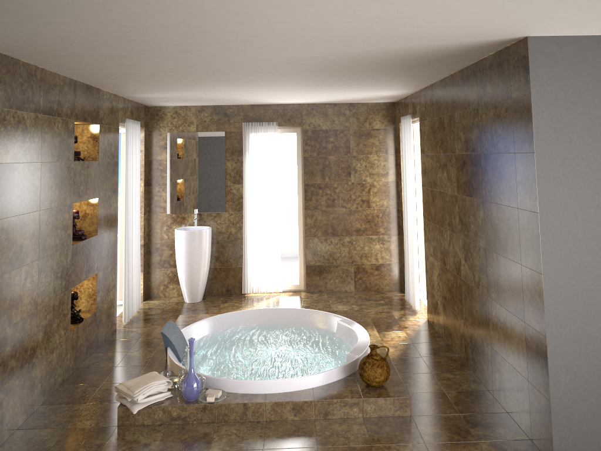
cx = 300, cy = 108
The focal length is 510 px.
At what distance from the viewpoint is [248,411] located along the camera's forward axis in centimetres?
346

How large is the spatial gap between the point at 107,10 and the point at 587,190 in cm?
288

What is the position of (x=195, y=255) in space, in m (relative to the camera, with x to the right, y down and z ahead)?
(-1.29, 1.80, 6.25)

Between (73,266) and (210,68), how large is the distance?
210 centimetres

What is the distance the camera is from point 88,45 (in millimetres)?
3136

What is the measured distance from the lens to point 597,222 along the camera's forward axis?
302cm

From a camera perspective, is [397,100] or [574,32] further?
[397,100]

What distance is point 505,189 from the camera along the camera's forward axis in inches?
137

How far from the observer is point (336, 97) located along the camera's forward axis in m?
6.20

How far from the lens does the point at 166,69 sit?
404cm

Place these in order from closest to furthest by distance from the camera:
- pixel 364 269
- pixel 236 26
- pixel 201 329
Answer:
pixel 236 26 < pixel 201 329 < pixel 364 269

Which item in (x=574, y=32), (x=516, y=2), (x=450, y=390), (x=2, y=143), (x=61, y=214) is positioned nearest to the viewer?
(x=516, y=2)

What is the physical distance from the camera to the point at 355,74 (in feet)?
14.8

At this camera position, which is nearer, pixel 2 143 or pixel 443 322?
pixel 2 143

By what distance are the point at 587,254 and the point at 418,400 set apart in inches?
65.6

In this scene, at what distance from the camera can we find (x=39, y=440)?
10.8 ft

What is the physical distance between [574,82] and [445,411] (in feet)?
7.89

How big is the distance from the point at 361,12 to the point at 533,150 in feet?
4.73

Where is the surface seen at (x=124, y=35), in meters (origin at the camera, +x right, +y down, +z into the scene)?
(-1.01, -0.42, 2.90)

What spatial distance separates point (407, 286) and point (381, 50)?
3.76 meters

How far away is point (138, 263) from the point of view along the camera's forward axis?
19.9ft

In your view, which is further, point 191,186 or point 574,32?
point 191,186

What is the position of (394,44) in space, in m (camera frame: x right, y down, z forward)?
(0.61, -0.41, 3.30)
